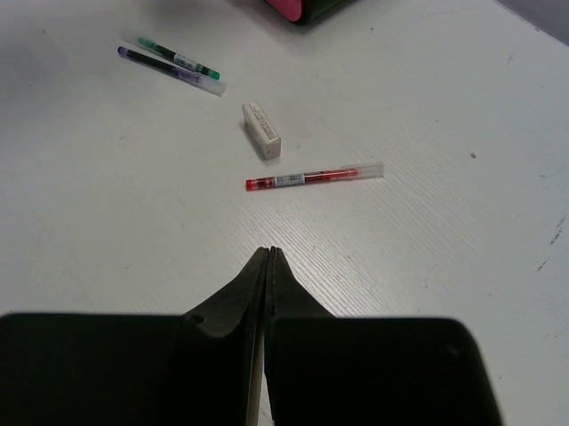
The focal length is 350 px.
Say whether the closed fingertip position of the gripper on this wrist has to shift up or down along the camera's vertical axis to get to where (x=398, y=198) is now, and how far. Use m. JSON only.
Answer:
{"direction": "up", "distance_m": 0.037}

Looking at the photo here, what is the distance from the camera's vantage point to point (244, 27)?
0.435m

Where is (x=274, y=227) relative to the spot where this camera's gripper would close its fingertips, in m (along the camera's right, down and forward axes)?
(-0.004, -0.008, 0.184)

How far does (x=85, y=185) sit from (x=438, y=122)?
1.247ft

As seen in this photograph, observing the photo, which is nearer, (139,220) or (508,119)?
(139,220)

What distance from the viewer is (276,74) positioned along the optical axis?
406 millimetres

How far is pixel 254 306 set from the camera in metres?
0.088

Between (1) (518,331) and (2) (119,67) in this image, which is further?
(2) (119,67)

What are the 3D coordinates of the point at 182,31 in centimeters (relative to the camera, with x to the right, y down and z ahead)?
(-12.7, -23.3, 43.0)

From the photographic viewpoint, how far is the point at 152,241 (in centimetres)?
32.6

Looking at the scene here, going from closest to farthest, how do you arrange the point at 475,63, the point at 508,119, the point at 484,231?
1. the point at 484,231
2. the point at 508,119
3. the point at 475,63

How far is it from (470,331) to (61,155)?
0.432 metres

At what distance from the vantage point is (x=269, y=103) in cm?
39.0

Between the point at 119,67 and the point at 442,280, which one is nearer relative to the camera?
the point at 442,280

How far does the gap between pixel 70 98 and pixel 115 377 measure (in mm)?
448

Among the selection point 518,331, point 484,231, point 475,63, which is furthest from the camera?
point 475,63

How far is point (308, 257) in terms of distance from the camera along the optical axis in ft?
1.060

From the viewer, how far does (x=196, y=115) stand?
1.253 ft

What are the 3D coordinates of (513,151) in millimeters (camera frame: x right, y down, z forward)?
(247, -73, 373)

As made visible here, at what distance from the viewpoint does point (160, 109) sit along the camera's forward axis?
15.12 inches

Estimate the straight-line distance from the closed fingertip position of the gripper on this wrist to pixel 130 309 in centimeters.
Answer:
20.9

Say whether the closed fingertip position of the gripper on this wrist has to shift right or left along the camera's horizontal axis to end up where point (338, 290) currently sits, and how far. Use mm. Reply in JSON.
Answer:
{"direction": "right", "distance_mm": 54}

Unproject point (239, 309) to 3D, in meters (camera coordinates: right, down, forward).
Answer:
(-0.011, 0.022, 0.084)

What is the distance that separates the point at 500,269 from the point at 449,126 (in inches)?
6.42

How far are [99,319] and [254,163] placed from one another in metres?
0.333

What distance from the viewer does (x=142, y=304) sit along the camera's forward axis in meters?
0.304

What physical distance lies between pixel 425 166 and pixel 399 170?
2.9 centimetres
